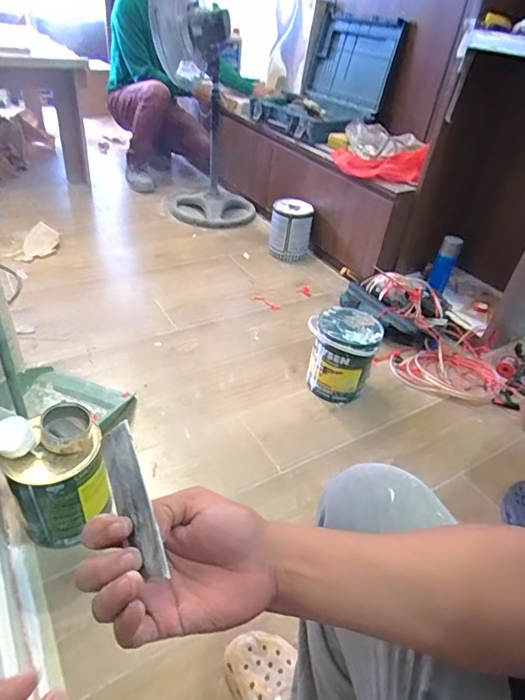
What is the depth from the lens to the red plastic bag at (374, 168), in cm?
159.3
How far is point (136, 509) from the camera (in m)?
0.31
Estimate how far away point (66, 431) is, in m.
0.78
